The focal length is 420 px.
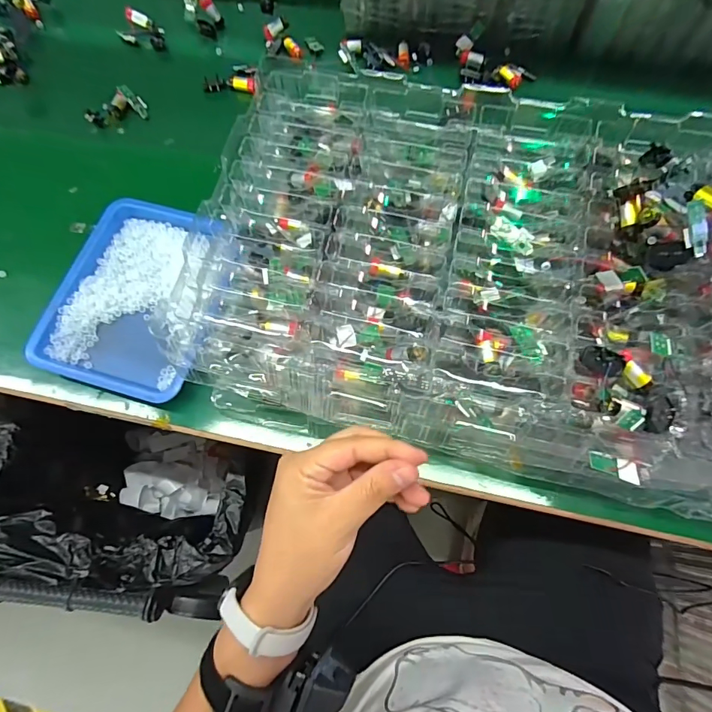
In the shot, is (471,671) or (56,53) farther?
(56,53)

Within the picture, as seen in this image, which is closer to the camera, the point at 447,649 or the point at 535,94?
the point at 447,649

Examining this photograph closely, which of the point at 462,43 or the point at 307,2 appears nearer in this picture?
the point at 462,43

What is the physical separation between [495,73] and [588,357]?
1.497ft

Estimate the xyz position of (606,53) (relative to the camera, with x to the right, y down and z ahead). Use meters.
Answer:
(0.348, -0.419, 0.606)

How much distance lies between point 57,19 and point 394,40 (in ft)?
1.725

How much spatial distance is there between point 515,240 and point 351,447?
0.873 ft

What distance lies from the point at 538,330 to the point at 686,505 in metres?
0.191

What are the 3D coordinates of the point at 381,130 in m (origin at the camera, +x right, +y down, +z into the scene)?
(0.026, -0.223, 0.430)

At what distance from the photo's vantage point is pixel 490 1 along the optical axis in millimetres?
566

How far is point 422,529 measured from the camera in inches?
42.54

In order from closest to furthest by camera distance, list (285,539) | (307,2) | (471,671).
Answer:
(285,539), (471,671), (307,2)

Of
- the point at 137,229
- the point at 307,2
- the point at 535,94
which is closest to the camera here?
the point at 137,229

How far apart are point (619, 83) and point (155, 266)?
70.0 cm

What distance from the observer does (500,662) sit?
15.13 inches

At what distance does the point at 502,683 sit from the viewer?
357 mm

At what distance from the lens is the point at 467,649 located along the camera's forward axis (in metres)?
0.399

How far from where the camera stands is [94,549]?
1.875 feet

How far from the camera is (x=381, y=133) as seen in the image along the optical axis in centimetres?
43.0

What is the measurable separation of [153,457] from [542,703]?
82.1cm

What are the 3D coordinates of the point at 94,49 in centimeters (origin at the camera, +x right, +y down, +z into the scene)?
(-38.8, -45.4, 64.4)

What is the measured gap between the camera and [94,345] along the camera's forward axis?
465 mm

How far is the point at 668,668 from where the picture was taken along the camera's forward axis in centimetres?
77.3
